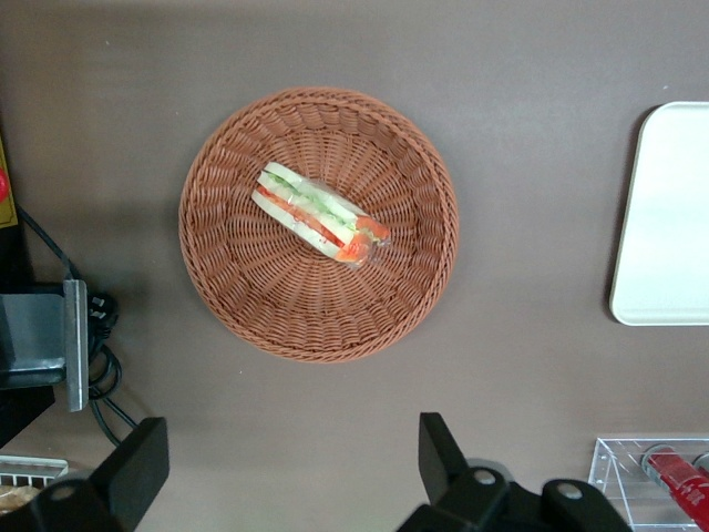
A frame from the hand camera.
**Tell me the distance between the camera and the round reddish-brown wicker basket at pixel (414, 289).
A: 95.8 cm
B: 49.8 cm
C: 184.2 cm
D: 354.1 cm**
B

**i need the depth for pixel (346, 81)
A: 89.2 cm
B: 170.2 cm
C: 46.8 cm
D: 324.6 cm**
C

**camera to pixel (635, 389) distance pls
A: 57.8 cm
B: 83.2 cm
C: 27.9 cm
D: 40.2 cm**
A

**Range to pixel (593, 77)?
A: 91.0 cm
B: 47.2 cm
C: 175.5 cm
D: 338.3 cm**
B

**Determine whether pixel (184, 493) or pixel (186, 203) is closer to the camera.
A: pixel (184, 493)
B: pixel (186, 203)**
B

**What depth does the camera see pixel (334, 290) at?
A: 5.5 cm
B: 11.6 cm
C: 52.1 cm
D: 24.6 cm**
C

